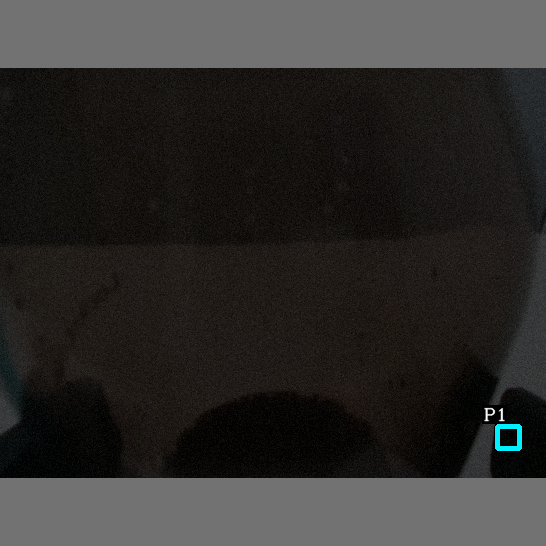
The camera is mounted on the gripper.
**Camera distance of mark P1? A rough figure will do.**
Depth: 11 centimetres.

